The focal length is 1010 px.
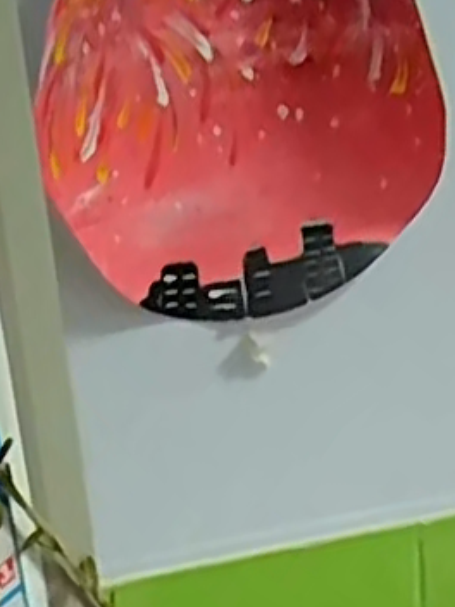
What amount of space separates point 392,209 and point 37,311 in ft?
1.254

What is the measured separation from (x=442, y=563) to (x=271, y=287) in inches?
19.22

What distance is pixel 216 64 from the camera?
0.661 meters

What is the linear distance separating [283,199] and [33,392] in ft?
1.172

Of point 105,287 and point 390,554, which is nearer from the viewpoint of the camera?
point 105,287

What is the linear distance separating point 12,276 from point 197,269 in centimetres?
32.9

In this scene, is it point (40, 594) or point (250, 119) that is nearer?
point (40, 594)

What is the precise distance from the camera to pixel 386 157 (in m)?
0.688

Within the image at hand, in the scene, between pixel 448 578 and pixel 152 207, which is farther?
pixel 448 578

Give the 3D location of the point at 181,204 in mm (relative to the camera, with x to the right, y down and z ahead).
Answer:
(-30, -64, 669)

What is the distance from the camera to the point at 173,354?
70.1 centimetres

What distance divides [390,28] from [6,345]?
0.390m

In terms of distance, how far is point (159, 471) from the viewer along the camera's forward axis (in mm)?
726

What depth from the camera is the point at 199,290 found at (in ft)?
2.249

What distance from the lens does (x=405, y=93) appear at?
668 mm

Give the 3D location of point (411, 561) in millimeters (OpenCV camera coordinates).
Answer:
(140, 196, 758)

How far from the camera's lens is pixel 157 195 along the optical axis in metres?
0.654

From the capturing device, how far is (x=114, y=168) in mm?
628

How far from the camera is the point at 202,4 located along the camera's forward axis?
0.652 meters

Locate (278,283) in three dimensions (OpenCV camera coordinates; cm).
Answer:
(3.4, -1.3, 69.5)

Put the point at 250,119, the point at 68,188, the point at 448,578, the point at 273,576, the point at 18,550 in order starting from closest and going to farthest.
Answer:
the point at 18,550 < the point at 68,188 < the point at 250,119 < the point at 273,576 < the point at 448,578

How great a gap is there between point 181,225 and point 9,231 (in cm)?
31.7

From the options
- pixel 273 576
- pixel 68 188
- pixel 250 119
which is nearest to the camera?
pixel 68 188
